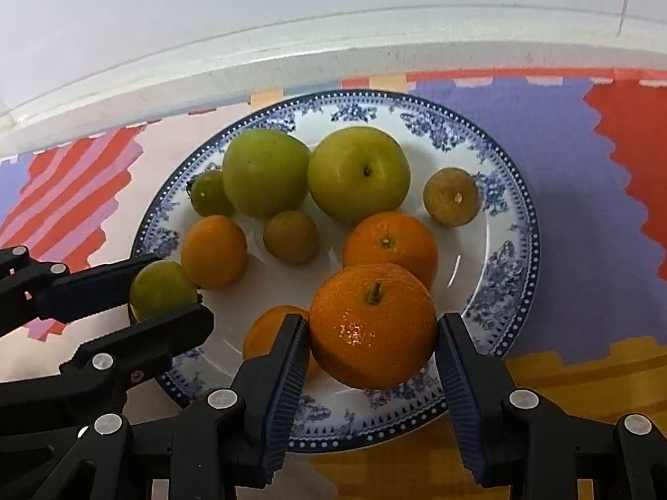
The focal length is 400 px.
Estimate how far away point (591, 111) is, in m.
0.238
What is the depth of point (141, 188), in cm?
25.3
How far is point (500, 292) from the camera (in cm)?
16.5
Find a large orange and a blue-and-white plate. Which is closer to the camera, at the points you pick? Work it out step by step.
Large orange: at (371, 316), depth ≈ 10.8 cm
Blue-and-white plate: at (486, 279), depth ≈ 17.2 cm
Comparison: 10.8 < 17.2
Answer: large orange
